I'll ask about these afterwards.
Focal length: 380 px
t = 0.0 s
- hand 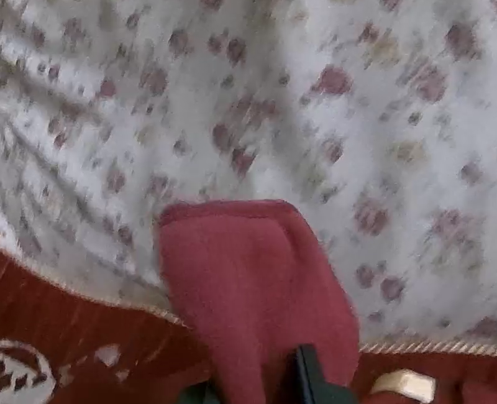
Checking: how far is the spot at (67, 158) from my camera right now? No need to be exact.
Estimated at 42 cm.
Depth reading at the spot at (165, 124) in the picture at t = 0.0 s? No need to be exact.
About 37 cm from the camera.
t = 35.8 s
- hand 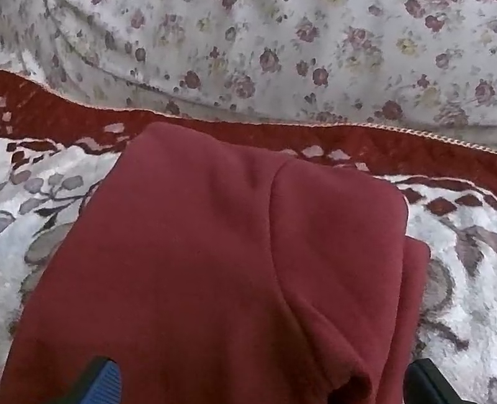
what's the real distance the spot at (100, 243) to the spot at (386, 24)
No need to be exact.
Somewhere around 39 cm.
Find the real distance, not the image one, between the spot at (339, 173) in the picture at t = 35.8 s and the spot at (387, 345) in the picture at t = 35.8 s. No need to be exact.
Around 12 cm, point to point.
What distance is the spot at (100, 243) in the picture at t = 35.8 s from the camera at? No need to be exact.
20 cm.
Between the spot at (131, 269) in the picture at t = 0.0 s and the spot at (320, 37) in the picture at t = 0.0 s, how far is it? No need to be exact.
~29 cm
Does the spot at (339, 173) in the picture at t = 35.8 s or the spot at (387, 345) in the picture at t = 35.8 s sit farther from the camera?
I think the spot at (339, 173) in the picture at t = 35.8 s.
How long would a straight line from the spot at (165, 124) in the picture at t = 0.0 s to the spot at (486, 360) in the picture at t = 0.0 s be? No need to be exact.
Roughly 37 cm.
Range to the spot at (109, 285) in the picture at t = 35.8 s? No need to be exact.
Roughly 18 cm.
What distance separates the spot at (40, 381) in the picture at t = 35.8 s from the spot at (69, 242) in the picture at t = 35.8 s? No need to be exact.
8 cm or so.
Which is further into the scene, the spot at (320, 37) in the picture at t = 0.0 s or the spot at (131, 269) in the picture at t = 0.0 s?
Farther: the spot at (131, 269) in the picture at t = 0.0 s
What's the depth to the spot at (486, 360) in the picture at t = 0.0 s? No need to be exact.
That's 25 cm.
